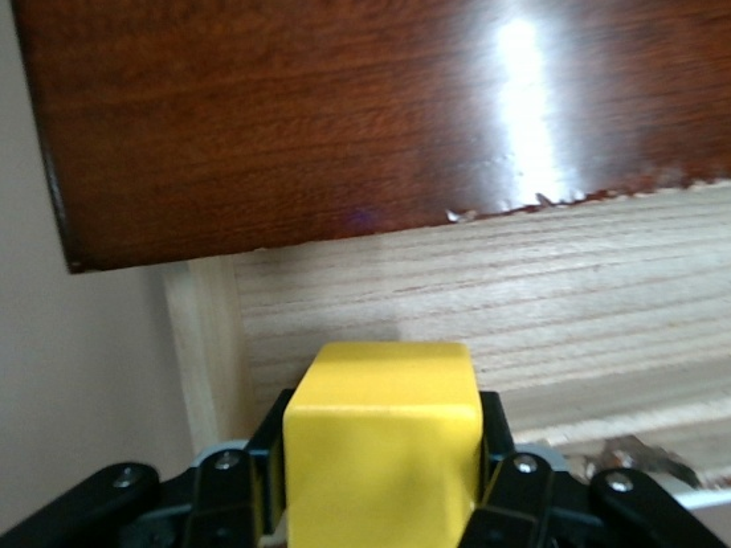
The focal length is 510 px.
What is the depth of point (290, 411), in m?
0.126
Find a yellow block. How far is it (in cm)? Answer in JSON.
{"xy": [384, 416], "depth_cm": 12.6}
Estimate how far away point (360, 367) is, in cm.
15.2
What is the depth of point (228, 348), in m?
0.208
